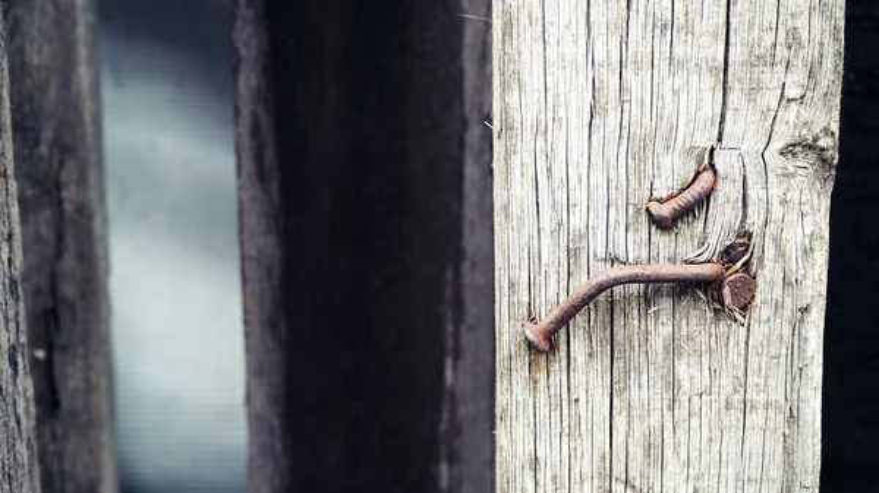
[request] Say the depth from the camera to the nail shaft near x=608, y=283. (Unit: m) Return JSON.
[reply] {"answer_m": 0.278}
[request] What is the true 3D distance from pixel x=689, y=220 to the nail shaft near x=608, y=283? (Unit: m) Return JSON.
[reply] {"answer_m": 0.029}
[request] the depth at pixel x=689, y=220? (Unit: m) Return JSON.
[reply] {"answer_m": 0.285}
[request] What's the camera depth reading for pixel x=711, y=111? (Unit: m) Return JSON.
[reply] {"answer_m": 0.282}
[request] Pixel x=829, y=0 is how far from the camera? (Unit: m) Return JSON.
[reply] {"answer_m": 0.282}
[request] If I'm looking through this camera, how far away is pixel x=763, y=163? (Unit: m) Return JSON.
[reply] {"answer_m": 0.284}
